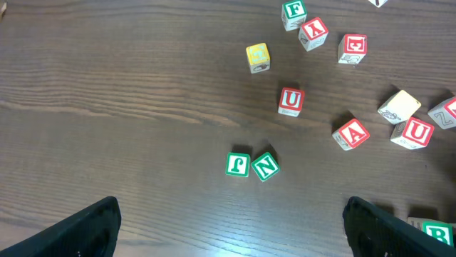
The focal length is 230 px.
**Question:** To hide the green-framed cube seen at x=439, y=229, which half of the photo should you cover, the left or right?
[1] left [2] right
**Answer:** [2]

**Question:** Which of the green-framed cube seen at x=439, y=229 or the yellow block seen at x=257, y=51 has the larger y coordinate if y increases downward in the image?
[1] the yellow block [2] the green-framed cube
**Answer:** [2]

**Question:** A scan reads the image's pixels row by row starting from the bottom. Which does it reach first, the yellow block seen at x=257, y=51 or the green-framed cube seen at x=439, y=229?
[1] the yellow block [2] the green-framed cube
**Answer:** [2]

**Question:** A vertical line sweeps across the photo from left to right. Which does it reach last, the yellow block seen at x=257, y=51 or the green-framed cube seen at x=439, y=229?
[1] the yellow block [2] the green-framed cube
**Answer:** [2]

